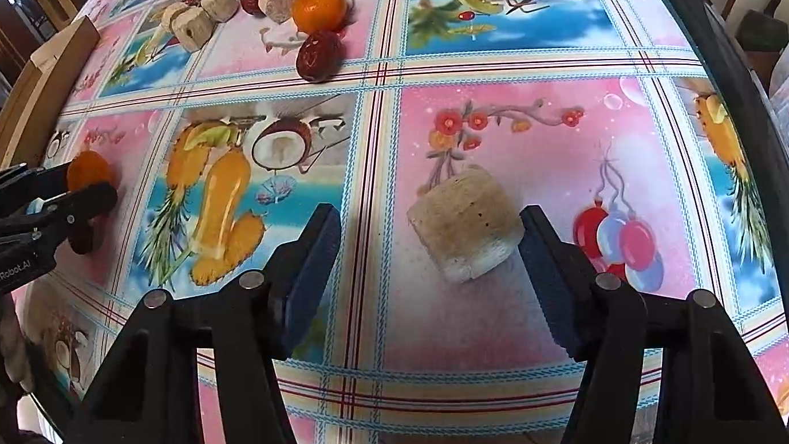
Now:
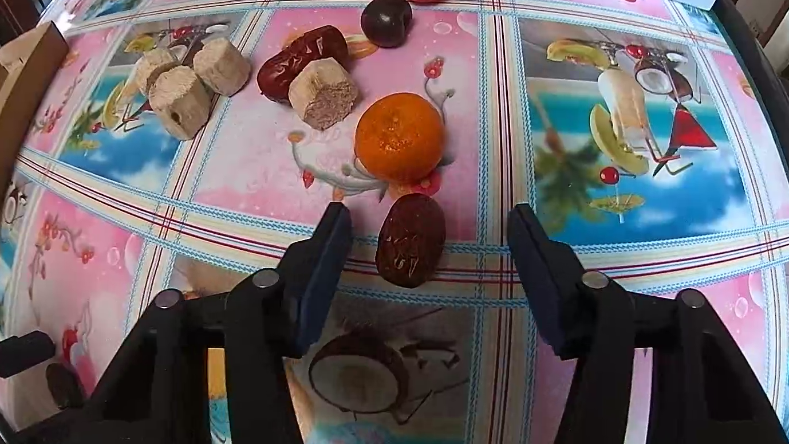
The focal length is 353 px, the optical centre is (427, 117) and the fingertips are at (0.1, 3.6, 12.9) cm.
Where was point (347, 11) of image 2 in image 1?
out of view
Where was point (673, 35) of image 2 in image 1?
out of view
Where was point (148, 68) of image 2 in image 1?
[170, 13]
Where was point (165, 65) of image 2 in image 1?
[182, 9]
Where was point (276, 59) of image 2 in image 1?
out of view
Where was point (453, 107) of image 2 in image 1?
out of view
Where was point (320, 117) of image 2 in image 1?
[277, 12]
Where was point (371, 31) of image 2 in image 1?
out of view
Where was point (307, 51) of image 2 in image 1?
out of view
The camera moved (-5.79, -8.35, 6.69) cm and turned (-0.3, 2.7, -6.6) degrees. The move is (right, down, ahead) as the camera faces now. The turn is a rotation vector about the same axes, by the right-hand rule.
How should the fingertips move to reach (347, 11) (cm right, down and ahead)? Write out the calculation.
Match in image 1: out of view, so can't triangulate
Depth by eye: about 19.7 cm
Right of the camera: about -4.7 cm
Down from the camera: about -6.3 cm
From the fingertips = (right, down, depth) - fingertips = (-4.7, -6.3, 19.7) - (0.1, 3.6, 12.9) = (-4.8, -9.9, 6.8) cm
Would closing now pinch that exact spot? no
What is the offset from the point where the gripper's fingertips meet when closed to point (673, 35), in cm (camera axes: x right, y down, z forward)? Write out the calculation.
Match in image 1: out of view, so can't triangulate
Depth by eye: about 19.1 cm
Right of the camera: about 16.7 cm
Down from the camera: about -5.6 cm
From the fingertips = (right, down, depth) - fingertips = (16.7, -5.6, 19.1) - (0.1, 3.6, 12.9) = (16.6, -9.2, 6.2) cm
Would closing now pinch that exact spot? no
